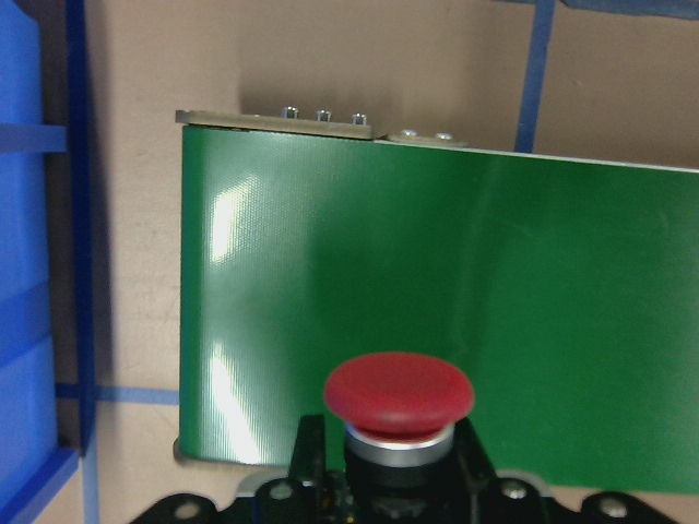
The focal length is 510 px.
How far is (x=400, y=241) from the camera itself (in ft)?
0.72

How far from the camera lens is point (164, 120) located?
27.1cm

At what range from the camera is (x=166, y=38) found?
0.859 ft

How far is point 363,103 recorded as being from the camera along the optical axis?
0.27 meters

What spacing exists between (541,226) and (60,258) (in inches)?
10.13

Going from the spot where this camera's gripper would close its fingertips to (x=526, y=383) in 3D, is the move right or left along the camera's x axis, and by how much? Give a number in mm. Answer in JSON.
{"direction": "right", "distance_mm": 68}

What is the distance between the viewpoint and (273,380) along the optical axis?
23.2cm

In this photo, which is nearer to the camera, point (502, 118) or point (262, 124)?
point (262, 124)

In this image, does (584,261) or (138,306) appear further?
(138,306)

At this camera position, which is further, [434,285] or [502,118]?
[502,118]

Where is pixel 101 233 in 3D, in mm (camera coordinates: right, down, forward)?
(-141, -17, 285)

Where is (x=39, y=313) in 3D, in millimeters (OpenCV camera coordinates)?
(-173, 28, 280)

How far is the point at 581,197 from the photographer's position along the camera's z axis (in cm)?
21.6

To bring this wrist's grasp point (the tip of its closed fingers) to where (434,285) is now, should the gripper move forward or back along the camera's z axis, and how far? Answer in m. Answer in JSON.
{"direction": "forward", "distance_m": 0.063}

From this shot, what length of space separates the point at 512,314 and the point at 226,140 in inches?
5.71

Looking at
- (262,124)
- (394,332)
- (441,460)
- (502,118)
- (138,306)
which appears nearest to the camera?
(441,460)

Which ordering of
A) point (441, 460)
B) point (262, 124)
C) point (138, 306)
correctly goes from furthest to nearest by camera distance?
1. point (138, 306)
2. point (262, 124)
3. point (441, 460)

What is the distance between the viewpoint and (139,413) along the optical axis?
31.1 centimetres

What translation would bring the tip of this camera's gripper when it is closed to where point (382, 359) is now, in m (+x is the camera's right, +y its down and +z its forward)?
(-0.003, -0.027, 0.001)

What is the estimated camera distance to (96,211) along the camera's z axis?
0.28 m

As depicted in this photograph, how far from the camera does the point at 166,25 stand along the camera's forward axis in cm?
26.0

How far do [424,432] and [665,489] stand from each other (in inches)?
7.34

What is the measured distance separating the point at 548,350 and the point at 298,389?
11.6 cm

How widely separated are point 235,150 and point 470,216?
102mm

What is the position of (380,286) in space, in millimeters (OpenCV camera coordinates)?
(12, 10, 223)

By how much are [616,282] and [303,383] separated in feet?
0.48

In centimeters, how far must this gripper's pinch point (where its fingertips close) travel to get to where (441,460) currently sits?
3.0
